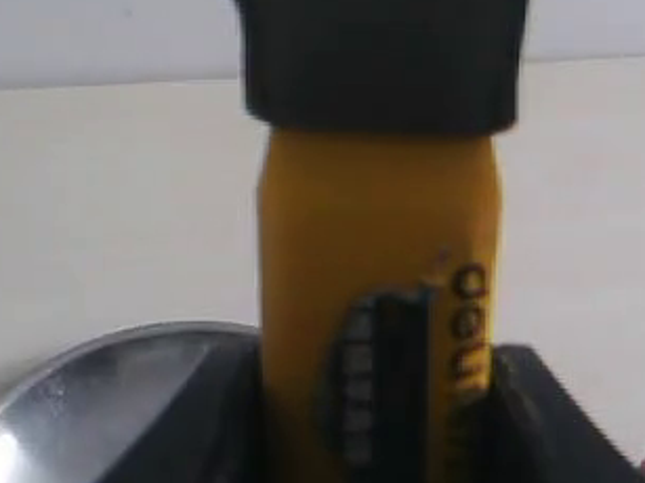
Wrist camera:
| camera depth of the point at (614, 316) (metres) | 0.524 |
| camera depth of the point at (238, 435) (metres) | 0.096 |
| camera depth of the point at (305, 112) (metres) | 0.091 |
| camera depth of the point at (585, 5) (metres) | 0.611 |
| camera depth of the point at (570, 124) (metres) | 0.617 |
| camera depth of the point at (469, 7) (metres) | 0.085 |
